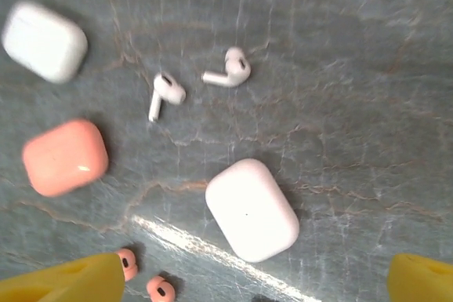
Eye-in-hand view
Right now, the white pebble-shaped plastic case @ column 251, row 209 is 9 centimeters from the gripper tips.
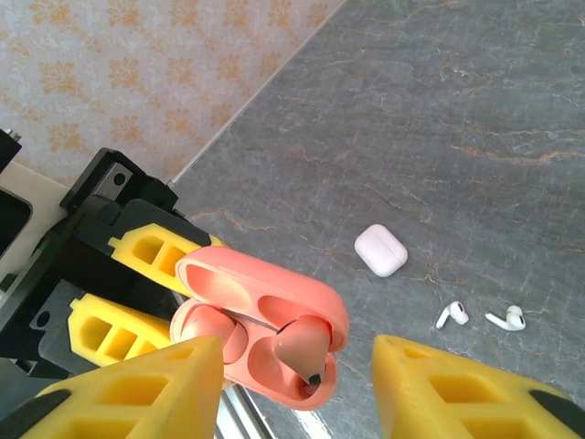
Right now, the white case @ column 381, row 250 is 32 centimeters from the gripper tips.
